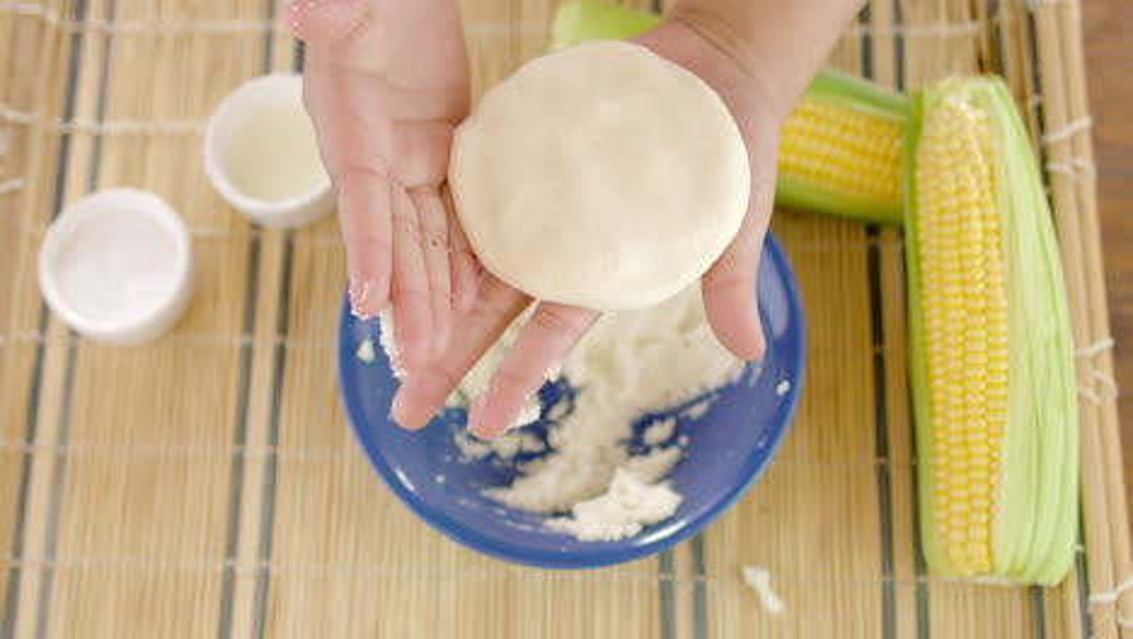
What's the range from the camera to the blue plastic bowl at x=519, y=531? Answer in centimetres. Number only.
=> 60
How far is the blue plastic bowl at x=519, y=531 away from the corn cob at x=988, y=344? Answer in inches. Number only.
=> 8
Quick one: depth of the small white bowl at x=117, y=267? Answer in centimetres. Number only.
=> 67
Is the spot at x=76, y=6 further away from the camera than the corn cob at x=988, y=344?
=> yes
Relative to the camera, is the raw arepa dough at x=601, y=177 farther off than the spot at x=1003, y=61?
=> no
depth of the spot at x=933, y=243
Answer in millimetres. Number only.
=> 637
